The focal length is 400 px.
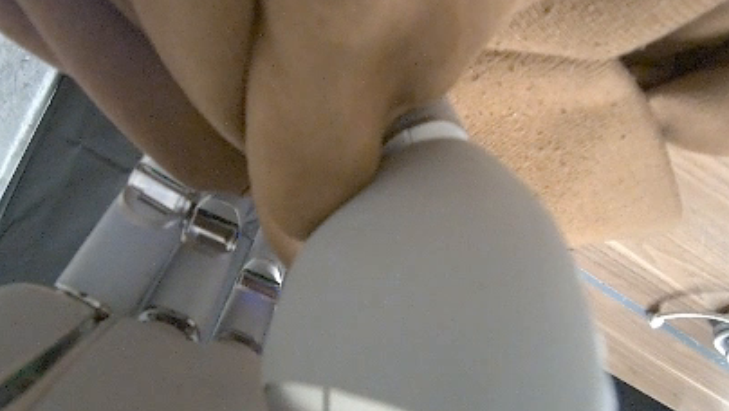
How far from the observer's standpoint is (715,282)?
389mm

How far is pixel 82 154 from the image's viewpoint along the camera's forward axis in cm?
61.9

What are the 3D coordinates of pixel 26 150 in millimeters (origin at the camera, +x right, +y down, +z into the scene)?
(-530, -81, 565)

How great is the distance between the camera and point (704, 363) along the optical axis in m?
0.596

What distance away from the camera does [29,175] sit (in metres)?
0.596

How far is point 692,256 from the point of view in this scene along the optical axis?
14.63 inches

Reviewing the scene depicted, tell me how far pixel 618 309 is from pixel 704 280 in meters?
0.161

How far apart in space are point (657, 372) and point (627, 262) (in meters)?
0.424

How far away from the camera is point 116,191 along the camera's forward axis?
0.633 meters

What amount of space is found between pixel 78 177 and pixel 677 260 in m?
0.786

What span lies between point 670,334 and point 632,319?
0.048m

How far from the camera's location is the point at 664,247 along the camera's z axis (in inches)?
14.89

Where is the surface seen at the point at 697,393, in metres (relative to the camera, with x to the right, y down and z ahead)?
(0.550, 0.297, 0.738)

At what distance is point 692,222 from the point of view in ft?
1.081

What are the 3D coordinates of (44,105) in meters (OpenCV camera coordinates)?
(-0.485, -0.141, 0.555)

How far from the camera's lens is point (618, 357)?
2.425ft
